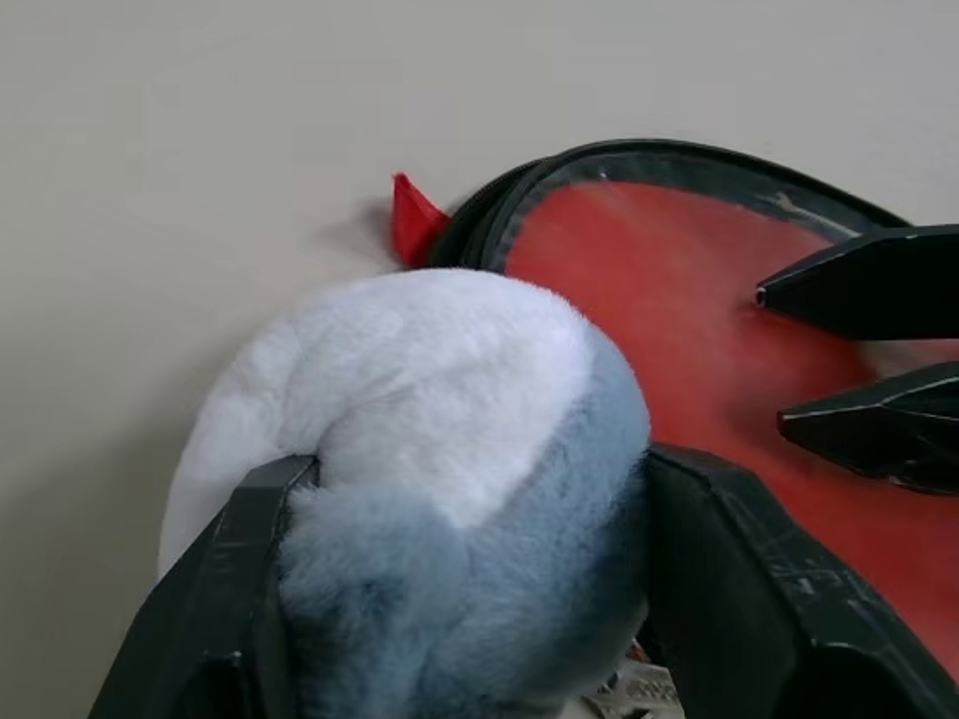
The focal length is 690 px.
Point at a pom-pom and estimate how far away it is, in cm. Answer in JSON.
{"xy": [438, 495], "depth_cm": 7.7}
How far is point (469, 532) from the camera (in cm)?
7.6
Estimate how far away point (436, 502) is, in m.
0.077
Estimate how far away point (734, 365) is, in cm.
15.6
